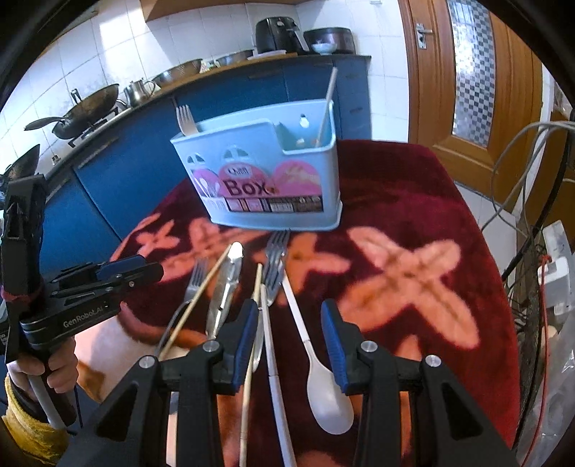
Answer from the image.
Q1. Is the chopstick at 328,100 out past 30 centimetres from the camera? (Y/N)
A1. N

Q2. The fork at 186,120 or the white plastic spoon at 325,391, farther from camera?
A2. fork

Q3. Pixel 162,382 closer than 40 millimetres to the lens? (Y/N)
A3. N

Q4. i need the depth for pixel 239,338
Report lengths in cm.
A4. 8.5

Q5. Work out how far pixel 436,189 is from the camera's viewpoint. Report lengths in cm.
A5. 28.1

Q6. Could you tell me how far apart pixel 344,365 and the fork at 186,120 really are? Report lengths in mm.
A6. 315

